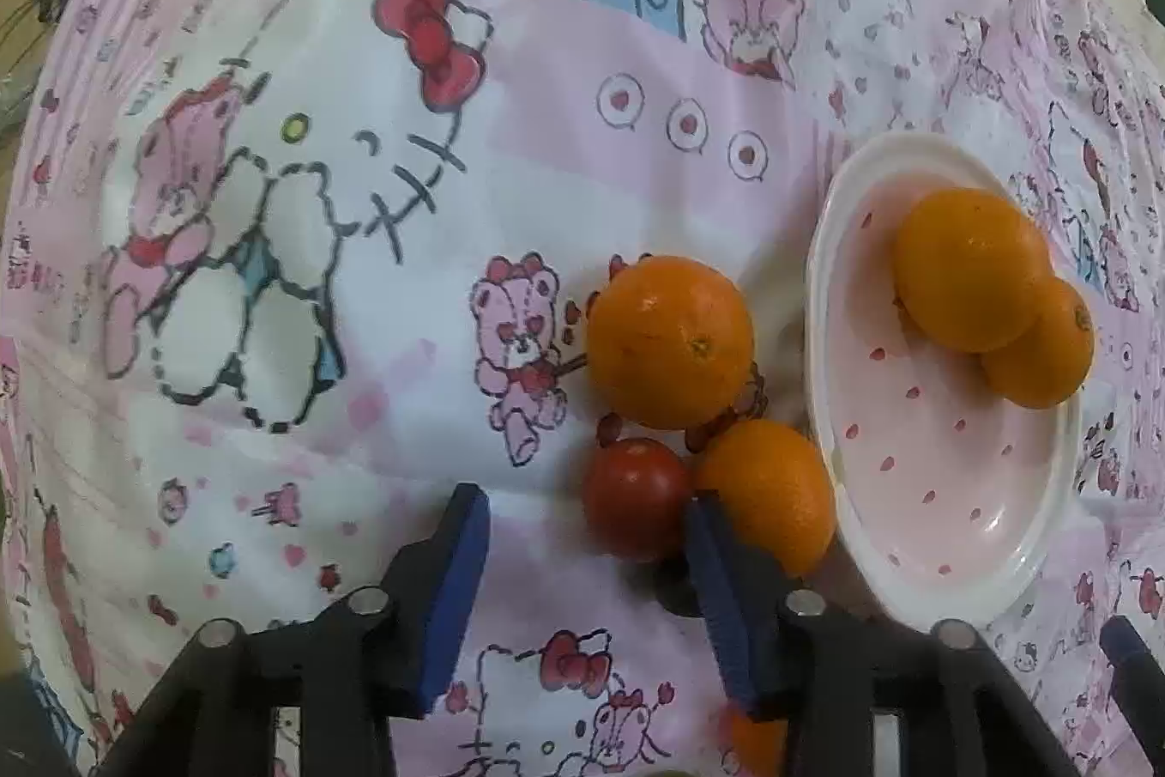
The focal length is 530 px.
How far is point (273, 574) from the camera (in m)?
0.103
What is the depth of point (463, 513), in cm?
10.4
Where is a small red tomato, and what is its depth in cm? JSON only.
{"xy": [636, 488], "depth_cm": 12.3}
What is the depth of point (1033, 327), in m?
0.154
